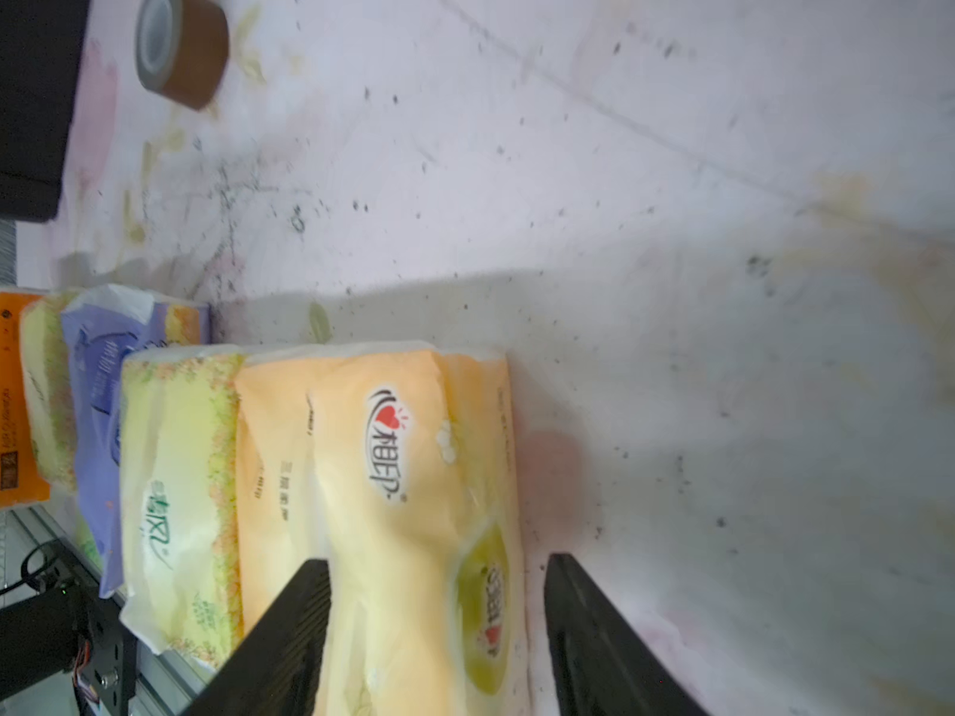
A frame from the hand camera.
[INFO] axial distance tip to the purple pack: 0.139 m
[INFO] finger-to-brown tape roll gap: 0.268 m
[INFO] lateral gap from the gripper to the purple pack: Left 0.175 m
